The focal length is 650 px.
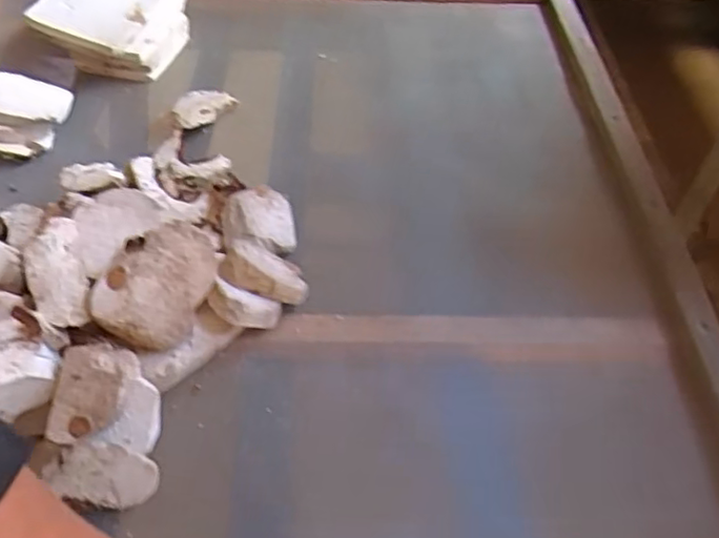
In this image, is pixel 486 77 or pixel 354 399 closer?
pixel 354 399

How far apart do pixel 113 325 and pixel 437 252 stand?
312 mm

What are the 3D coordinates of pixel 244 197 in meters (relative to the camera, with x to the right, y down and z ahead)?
(-0.089, -0.056, 0.501)

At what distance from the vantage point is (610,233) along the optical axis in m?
0.55

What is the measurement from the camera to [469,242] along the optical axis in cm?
60.2

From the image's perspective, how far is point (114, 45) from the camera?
624mm

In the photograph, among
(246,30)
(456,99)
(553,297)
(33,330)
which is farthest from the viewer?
(246,30)

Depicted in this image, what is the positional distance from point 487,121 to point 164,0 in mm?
349

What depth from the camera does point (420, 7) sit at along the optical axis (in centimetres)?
75.3

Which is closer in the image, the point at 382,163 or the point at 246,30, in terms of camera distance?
the point at 382,163

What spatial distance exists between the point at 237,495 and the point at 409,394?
124 millimetres

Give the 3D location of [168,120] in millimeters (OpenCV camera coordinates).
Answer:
(-173, -135, 586)

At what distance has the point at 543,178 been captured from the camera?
588mm

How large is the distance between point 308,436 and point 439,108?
380 mm

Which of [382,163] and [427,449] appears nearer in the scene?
[427,449]

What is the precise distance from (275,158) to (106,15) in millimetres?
217

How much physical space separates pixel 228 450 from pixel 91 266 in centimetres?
14.6

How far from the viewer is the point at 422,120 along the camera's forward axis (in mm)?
643

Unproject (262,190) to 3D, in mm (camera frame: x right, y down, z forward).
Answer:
(-76, -61, 508)

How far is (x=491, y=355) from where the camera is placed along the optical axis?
0.45 m

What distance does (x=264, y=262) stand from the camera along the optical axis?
448 mm

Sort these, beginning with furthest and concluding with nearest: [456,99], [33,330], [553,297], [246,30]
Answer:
1. [246,30]
2. [456,99]
3. [553,297]
4. [33,330]

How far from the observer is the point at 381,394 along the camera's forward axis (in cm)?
42.3
